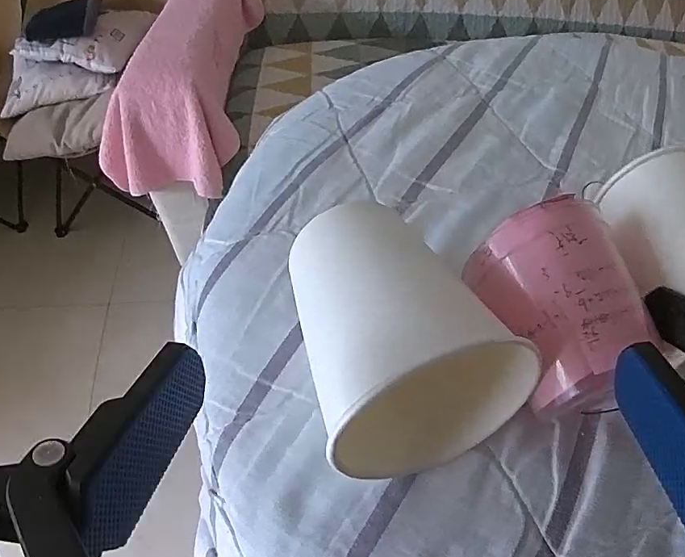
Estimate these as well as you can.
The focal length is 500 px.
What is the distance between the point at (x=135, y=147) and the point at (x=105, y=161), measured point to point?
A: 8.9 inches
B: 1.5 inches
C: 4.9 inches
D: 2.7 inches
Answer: D: 2.7 inches
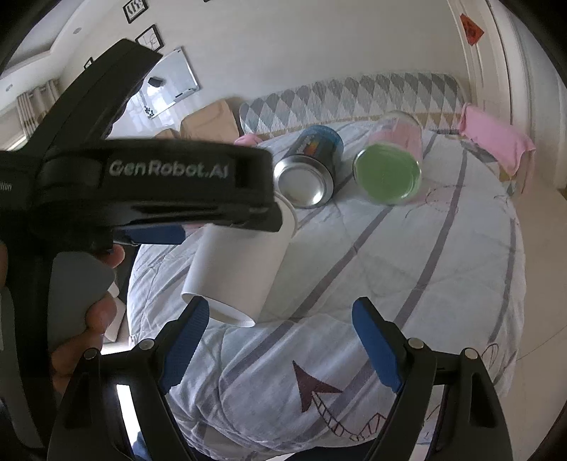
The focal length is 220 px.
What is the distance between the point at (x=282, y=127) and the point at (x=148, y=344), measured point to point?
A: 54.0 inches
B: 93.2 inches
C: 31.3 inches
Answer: A: 54.0 inches
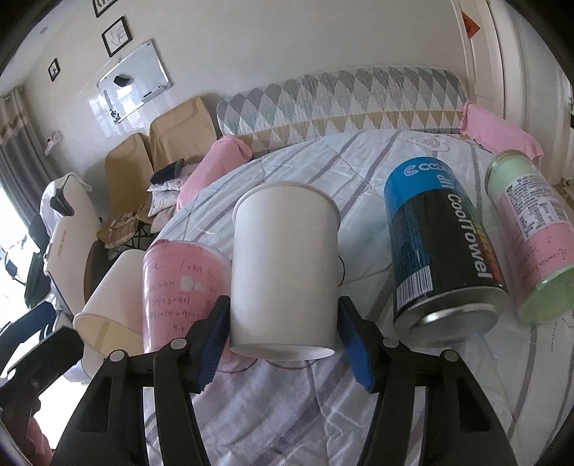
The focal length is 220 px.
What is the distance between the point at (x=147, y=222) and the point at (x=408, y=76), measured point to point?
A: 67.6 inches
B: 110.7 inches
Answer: A: 67.6 inches
